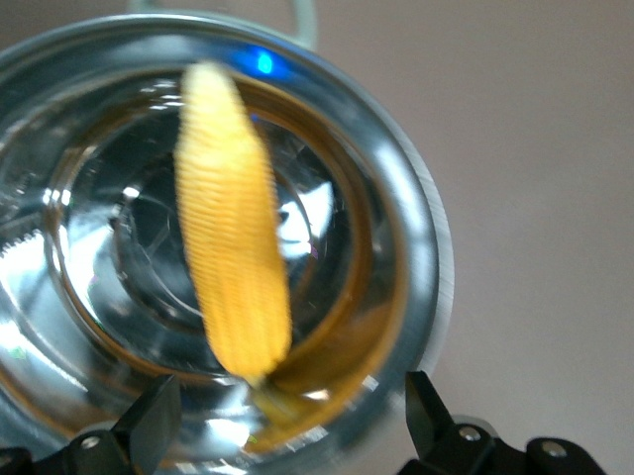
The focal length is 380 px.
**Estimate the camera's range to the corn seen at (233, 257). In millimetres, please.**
About 240 mm

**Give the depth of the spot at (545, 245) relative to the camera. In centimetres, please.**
About 34.7 cm

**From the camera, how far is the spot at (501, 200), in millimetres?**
About 327 mm

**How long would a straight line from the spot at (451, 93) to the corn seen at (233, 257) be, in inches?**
About 8.2 in

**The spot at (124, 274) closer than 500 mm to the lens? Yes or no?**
Yes

